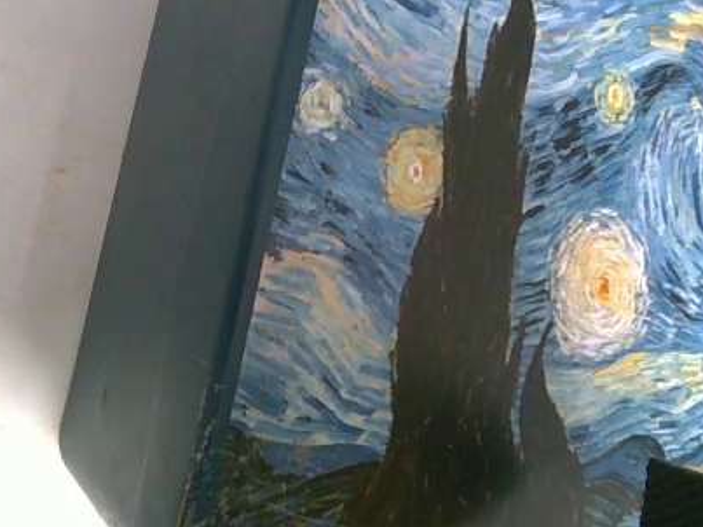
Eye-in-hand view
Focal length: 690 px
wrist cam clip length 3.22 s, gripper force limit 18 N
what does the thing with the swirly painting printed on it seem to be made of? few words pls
Probably printed cardboard
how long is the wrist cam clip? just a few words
3.22 s
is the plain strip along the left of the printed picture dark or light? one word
Dark
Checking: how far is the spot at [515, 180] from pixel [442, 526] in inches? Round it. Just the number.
2
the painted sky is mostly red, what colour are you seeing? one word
Blue
